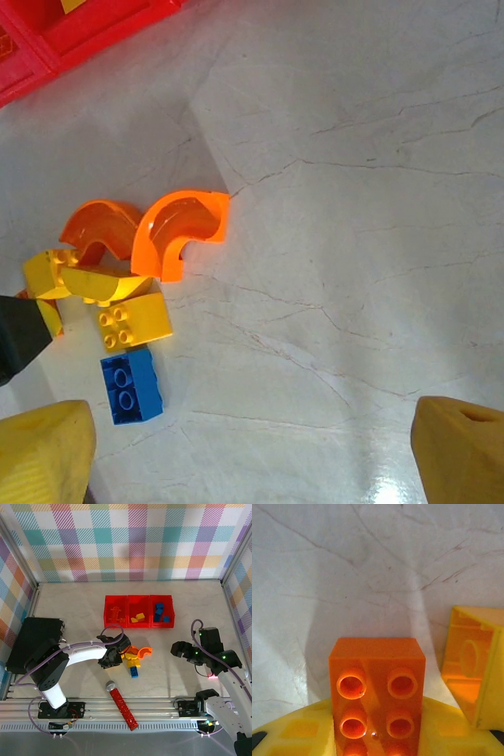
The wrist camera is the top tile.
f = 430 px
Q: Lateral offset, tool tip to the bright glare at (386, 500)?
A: right 2.9 inches
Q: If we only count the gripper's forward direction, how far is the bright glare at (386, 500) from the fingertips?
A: ~3.1 inches
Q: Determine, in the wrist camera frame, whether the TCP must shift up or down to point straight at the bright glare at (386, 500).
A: down
